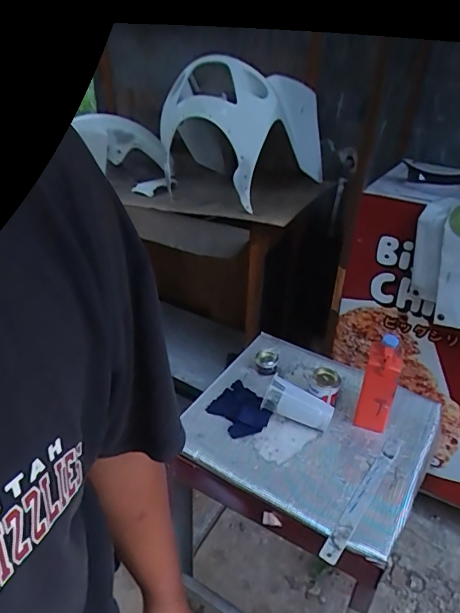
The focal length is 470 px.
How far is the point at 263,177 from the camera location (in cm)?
134.5

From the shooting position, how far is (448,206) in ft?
3.709

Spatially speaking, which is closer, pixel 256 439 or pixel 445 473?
pixel 256 439

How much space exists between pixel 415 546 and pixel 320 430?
801mm

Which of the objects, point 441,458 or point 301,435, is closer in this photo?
point 301,435

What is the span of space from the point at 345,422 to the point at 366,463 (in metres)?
0.118

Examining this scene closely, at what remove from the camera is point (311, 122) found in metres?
1.400

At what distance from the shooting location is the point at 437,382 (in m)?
1.318

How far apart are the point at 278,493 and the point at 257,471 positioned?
0.063 meters

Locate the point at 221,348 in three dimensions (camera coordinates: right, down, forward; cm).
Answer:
(-3.6, 18.4, 206.4)

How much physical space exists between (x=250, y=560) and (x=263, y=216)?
3.687ft

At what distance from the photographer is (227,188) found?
1.576 meters

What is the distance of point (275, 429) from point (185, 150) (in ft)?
3.264

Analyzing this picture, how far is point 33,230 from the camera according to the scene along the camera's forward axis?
23.8cm

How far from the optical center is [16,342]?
228 mm

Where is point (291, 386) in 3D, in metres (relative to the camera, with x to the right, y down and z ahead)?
(0.139, 0.181, 1.059)

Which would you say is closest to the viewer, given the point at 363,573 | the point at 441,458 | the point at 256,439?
the point at 363,573

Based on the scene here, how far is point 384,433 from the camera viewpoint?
1057 millimetres

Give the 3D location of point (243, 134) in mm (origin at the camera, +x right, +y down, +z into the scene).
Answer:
(38, -473, 1288)

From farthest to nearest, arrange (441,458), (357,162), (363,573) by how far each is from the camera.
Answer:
(357,162) → (441,458) → (363,573)

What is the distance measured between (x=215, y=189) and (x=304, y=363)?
0.695m

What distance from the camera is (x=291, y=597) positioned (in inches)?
57.56
